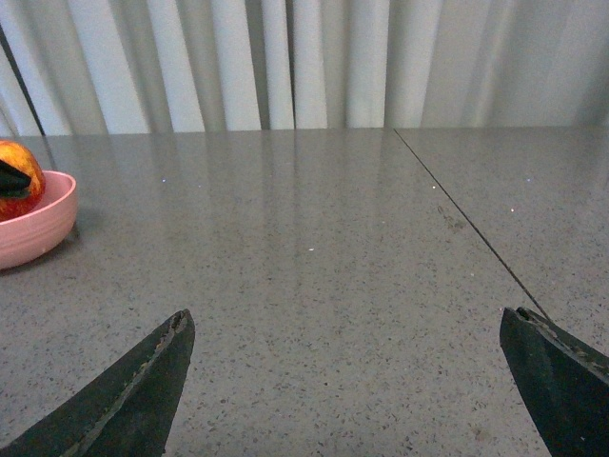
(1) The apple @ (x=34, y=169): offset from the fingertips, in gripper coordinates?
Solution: Measured from the fingertips in the gripper's frame, the apple @ (x=34, y=169) lies 26.6 cm left, 5.7 cm down and 26.2 cm forward.
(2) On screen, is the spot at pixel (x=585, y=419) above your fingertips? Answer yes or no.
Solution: No.
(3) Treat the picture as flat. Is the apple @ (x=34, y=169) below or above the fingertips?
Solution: In the picture, the apple @ (x=34, y=169) is above the fingertips.
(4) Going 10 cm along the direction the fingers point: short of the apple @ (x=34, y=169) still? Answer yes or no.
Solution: yes
